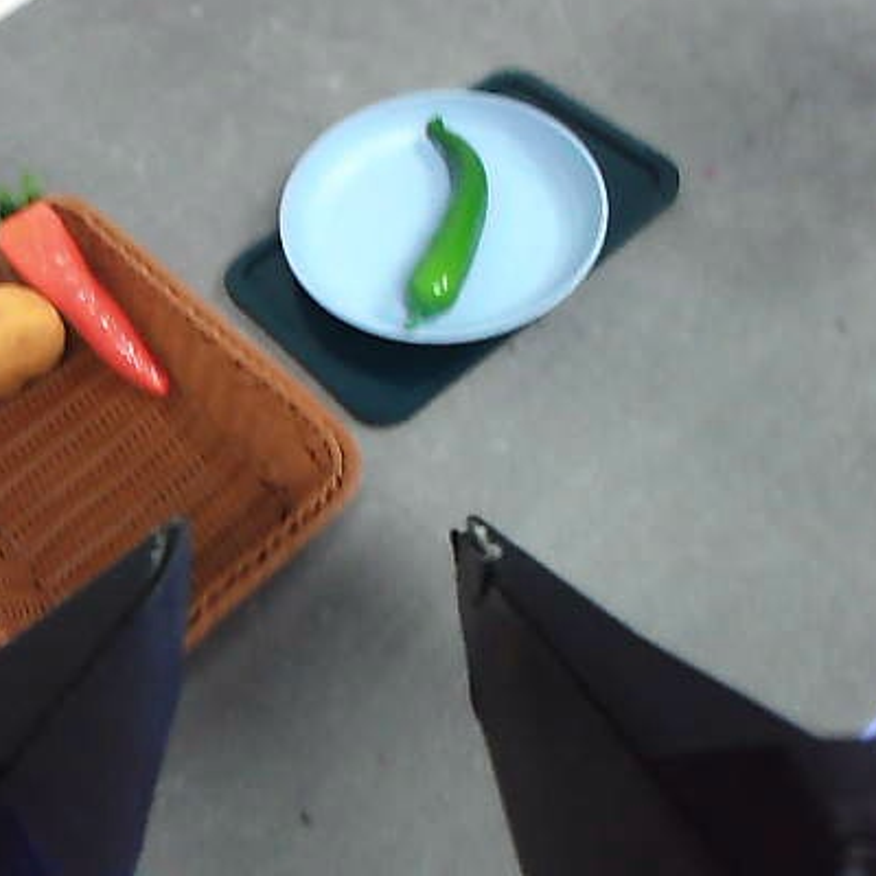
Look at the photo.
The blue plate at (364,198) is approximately 20.5 centimeters in width.
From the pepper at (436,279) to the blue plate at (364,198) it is 10.1 centimeters.
